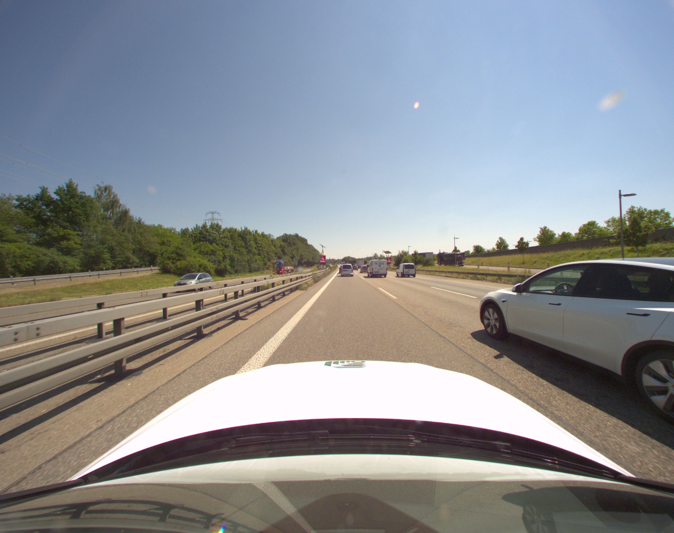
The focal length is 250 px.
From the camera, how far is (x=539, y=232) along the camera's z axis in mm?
56747

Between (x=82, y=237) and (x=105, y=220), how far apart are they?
13.0 metres

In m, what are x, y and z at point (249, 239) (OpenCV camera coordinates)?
(-26.60, -7.14, 72.80)

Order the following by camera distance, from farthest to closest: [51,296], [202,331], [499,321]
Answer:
[51,296], [202,331], [499,321]

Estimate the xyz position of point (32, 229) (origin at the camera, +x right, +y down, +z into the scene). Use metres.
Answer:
(-50.61, -5.74, 41.31)

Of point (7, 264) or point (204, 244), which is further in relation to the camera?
point (204, 244)

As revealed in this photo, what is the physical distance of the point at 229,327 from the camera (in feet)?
21.8

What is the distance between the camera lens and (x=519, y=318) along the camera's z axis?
443 cm

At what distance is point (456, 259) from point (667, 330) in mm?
60653

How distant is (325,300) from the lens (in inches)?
439

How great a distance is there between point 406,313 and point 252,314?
196 inches

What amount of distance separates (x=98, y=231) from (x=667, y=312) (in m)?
69.7

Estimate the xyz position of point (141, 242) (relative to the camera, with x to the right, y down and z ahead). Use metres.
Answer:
(-45.77, -5.03, 57.57)

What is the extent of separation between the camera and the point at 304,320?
7.16m

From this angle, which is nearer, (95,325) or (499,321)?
(95,325)

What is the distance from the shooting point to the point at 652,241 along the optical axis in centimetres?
3032

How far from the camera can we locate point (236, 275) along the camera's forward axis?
61.6 m

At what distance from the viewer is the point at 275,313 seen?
8.27m

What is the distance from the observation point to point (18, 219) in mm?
38414

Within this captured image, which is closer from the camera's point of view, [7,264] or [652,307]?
[652,307]

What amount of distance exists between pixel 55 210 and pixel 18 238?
887 centimetres

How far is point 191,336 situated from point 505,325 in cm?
667

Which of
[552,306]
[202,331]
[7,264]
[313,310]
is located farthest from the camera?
[7,264]
